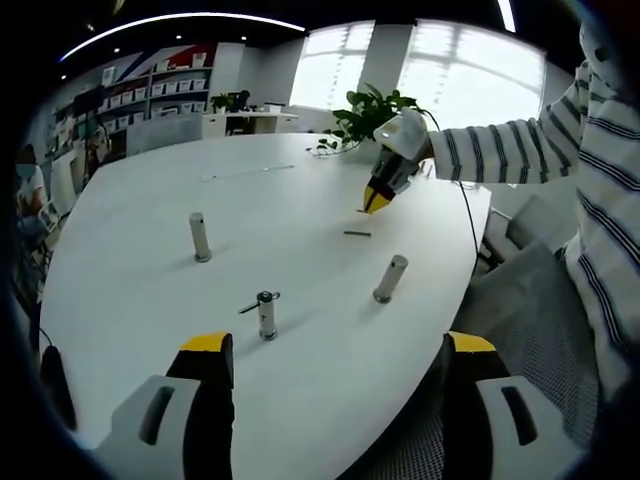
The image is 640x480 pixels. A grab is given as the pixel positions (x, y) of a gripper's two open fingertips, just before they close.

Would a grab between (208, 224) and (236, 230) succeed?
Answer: No

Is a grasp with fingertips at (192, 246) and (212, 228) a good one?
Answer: Yes

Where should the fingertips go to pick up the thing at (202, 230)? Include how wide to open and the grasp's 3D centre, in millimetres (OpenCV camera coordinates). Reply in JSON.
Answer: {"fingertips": [[185, 239], [213, 232]], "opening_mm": 41, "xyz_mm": [-174, -11, 236]}

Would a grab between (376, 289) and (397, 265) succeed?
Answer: Yes

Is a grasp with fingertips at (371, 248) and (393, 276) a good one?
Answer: No

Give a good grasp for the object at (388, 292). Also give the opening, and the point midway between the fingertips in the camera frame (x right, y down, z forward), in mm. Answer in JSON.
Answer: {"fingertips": [[376, 270], [405, 286]], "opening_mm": 41, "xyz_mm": [71, 42, 250]}

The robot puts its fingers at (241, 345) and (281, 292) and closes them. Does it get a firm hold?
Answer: Yes

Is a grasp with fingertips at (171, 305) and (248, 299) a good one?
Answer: No

